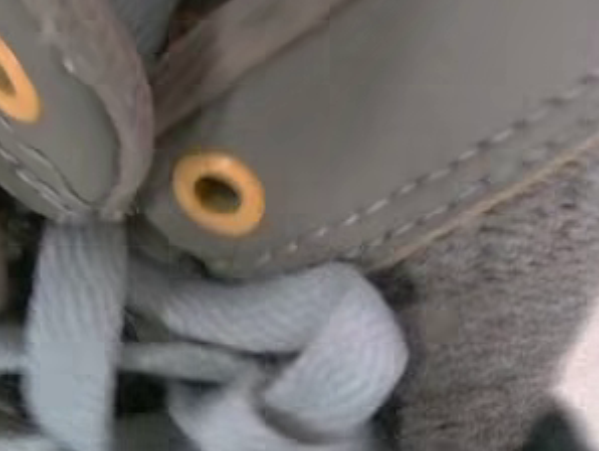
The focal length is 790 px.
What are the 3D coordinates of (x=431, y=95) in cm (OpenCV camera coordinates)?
(1.0, -0.9, 6.0)

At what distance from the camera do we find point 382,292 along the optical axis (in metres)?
0.063

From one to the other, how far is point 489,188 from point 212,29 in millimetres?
24

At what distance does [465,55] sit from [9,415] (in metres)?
0.053

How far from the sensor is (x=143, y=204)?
0.210ft

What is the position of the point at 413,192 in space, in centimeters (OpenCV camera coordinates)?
(0.9, -0.2, 6.1)

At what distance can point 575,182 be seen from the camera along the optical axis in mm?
63

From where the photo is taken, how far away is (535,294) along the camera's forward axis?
6.5 centimetres

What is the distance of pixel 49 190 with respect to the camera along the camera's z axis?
0.064 metres

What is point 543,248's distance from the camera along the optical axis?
0.210ft

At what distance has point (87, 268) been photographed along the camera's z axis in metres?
0.065

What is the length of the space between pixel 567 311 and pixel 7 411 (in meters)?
0.053

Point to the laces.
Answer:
(268, 391)

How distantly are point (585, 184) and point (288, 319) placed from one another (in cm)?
2.6

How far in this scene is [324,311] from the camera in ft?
0.203
